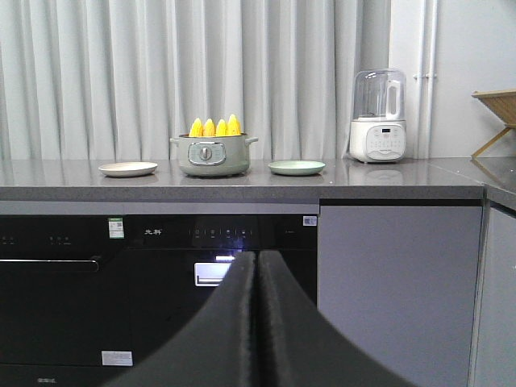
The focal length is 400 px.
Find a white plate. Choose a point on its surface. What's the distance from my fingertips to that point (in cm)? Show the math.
Where the fingertips would meet: at (260, 280), depth ~ 12.0 cm
White plate: at (135, 168), depth ~ 146.1 cm
Forward = object depth - fingertip depth = 146.1 - 12.0 = 134.1 cm
Right of the fingertips ~ -45.3 cm
Down from the fingertips ~ -7.2 cm
Distance = sqrt(forward**2 + right**2 + down**2) = sqrt(134.1**2 + (-45.3)**2 + (-7.2)**2) = 141.7 cm
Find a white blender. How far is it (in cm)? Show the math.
Location: (376, 135)
Edges: (377, 70), (377, 162)
Span in pixels = 162 - 70 = 92 px
True span ~ 35.9 cm
Depth = focal length * true span / span in pixels = 400 * 35.9 / 92 = 156.1 cm
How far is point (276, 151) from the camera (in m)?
1.799
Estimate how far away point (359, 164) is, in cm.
157.1
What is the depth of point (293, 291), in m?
0.093
